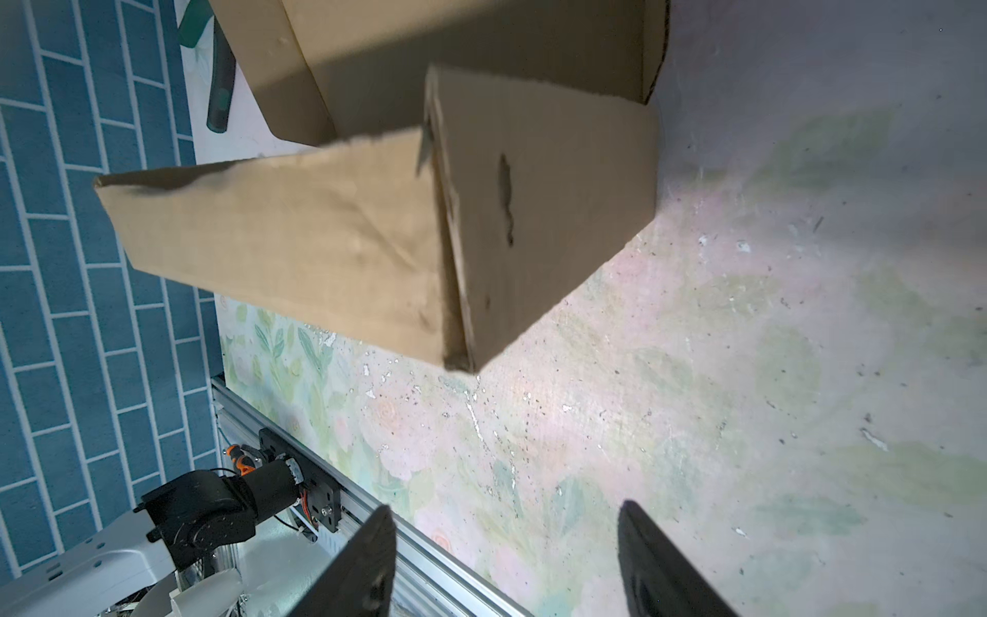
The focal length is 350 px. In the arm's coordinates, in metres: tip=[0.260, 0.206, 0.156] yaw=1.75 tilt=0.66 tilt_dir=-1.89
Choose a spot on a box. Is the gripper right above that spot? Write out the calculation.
Box: at (416, 236)
Where the gripper would land: (635, 373)
Offset right in the picture ≈ -0.002 m
Offset up in the picture ≈ 0.069 m
Picture right, in the arm's axes = (cos(yaw), sin(yaw)) = (cos(1.75), sin(1.75)) = (-0.178, 0.984)
Picture up, in the arm's axes = (-sin(yaw), cos(yaw)) = (-0.984, -0.178)
Move = offset right × picture right + offset up × picture up = -0.002 × (-0.178, 0.984) + 0.069 × (-0.984, -0.178) = (-0.068, -0.014) m
Goal = tip + move = (0.260, 0.206) + (-0.068, -0.014) = (0.192, 0.192) m
Length of the move = √((-0.068)² + (-0.014)²) = 0.069 m
Lined up (within 0.02 m)? 0.069 ≥ 0.02, so no
